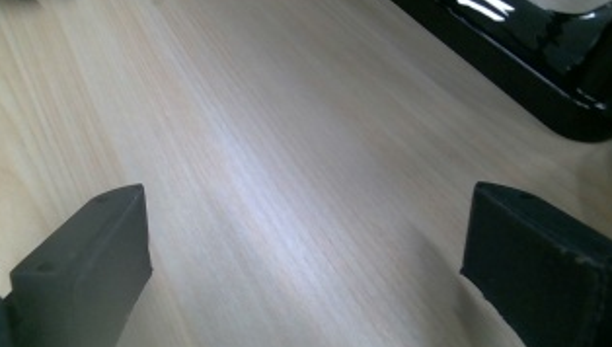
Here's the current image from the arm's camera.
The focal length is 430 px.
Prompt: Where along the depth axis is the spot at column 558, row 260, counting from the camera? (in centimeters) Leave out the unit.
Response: 6.9

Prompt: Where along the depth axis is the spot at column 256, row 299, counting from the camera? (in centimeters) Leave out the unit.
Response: 11.0

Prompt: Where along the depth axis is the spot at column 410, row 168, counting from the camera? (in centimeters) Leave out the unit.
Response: 13.4

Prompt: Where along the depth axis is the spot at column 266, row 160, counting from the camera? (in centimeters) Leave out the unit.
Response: 13.6

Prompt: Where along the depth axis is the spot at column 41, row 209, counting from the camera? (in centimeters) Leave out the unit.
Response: 12.5

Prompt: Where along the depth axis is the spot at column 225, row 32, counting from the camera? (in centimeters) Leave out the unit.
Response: 17.3

